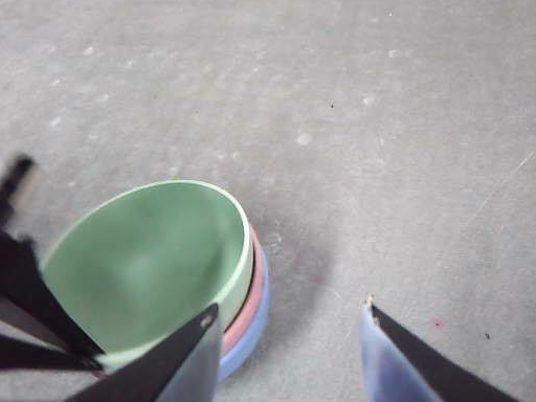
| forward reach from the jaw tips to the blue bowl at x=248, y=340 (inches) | 5.9 |
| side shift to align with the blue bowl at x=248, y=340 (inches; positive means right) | -1.1 |
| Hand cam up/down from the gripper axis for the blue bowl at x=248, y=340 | down |
